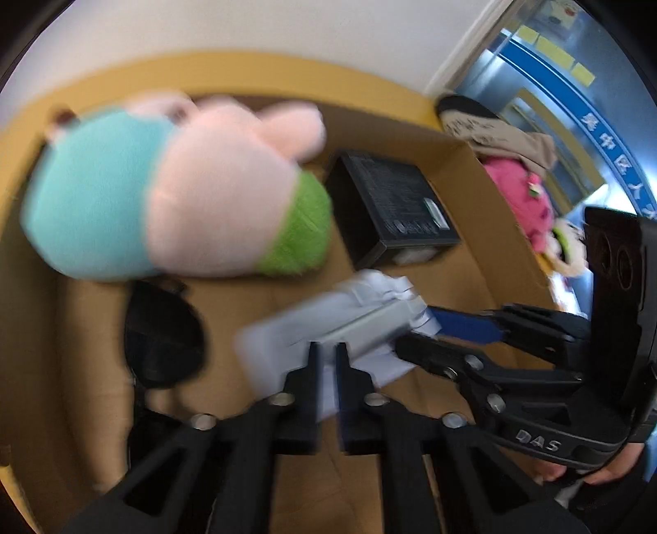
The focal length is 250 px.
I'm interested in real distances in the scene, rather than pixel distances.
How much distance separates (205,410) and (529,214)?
0.535 m

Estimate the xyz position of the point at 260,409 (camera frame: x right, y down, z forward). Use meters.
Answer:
(-0.021, 0.042, 0.074)

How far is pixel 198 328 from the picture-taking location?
5.43 inches

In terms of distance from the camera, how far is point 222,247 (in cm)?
10.6

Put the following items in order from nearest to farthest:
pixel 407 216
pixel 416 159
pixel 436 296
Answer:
pixel 407 216 < pixel 436 296 < pixel 416 159

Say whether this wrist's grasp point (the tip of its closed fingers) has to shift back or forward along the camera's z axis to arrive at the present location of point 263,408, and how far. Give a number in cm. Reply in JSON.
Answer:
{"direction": "back", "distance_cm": 5.5}

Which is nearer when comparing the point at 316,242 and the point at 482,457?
the point at 482,457

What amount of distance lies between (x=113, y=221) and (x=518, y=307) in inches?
9.55

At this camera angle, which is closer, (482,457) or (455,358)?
(482,457)

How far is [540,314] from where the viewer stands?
0.131 m

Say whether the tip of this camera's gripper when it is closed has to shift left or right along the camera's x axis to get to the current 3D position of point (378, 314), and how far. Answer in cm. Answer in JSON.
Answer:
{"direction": "right", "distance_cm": 3.0}

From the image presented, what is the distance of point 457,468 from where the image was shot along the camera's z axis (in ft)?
0.153

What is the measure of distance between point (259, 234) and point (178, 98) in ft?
0.315

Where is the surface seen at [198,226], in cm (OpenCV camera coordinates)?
(-5.3, -2.4, 9.5)

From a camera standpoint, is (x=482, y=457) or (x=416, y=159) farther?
(x=416, y=159)

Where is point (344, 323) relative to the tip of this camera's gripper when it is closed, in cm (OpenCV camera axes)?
(1.1, -1.3, 0.5)

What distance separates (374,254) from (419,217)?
0.057 m

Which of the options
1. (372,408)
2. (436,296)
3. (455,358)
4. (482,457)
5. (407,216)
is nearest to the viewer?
(482,457)

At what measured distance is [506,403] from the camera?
0.251ft

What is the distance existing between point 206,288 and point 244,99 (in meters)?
0.136

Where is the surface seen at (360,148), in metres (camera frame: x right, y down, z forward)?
(0.036, -0.135, 0.224)

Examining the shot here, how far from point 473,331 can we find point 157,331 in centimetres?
19.2

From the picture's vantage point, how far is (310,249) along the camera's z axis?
0.128 m

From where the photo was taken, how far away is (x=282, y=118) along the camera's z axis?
105mm

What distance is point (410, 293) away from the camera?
15.6 centimetres

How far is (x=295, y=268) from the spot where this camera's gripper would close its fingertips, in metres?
0.046

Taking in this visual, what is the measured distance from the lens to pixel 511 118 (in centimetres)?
54.3
